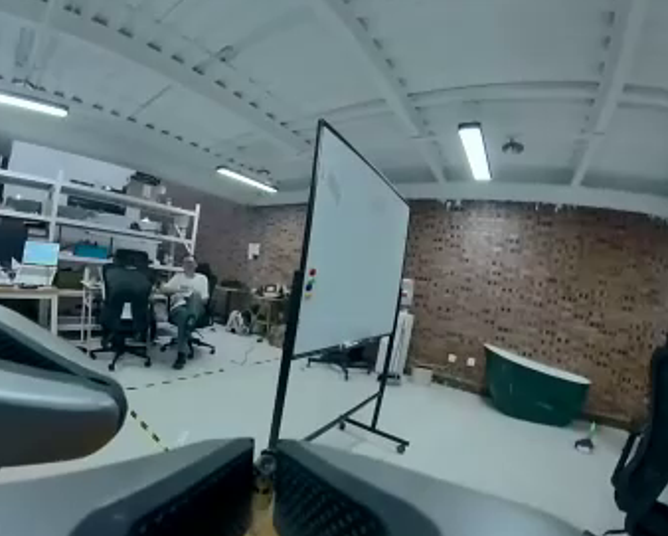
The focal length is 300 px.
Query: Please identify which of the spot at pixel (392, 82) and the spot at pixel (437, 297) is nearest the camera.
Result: the spot at pixel (392, 82)
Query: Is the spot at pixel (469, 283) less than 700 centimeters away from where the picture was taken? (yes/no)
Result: yes
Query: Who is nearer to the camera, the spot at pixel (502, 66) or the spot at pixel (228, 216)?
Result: the spot at pixel (502, 66)
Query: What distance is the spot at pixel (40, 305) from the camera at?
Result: 218 centimeters
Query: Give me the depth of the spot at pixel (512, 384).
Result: 291 centimeters
